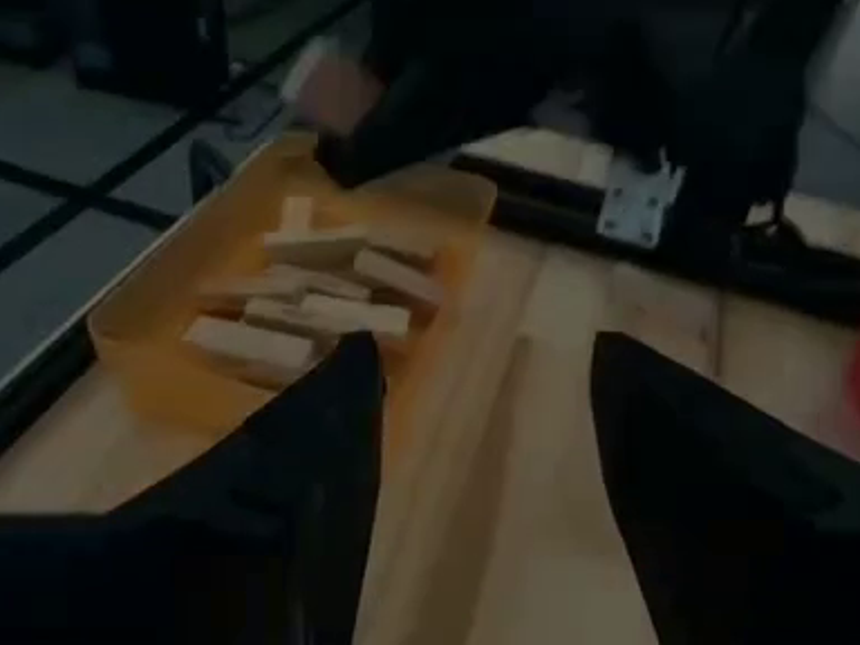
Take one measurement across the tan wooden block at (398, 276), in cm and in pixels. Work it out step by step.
True size ≈ 6.8 cm
Opposite edges: (354, 259), (444, 294)
Apparent size = √((444 - 354)² + (294 - 259)²) = 97 px
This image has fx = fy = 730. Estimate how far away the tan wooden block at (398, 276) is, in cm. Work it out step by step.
Distance from the camera = focal length · true size / apparent size = 730 · 6.8 / 97 = 51.2 cm
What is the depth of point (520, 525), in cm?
40.4
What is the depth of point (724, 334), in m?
0.542
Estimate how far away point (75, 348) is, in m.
0.456
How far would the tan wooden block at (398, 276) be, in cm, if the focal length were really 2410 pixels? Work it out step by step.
Distance from the camera = focal length · true size / apparent size = 2410 · 6.8 / 97 = 168.9 cm
